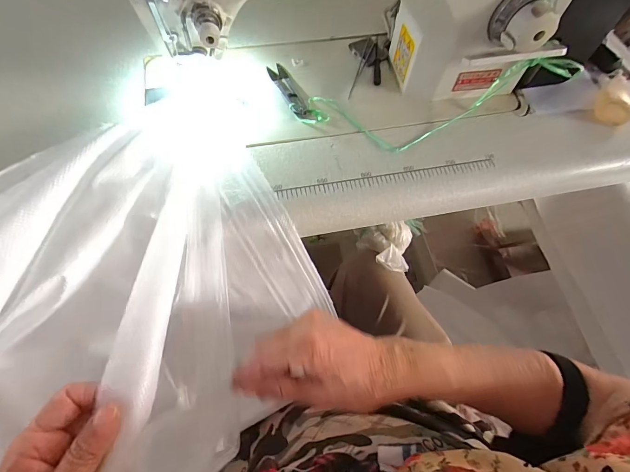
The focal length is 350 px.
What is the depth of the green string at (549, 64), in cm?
41.4
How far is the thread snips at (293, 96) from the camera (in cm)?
43.5
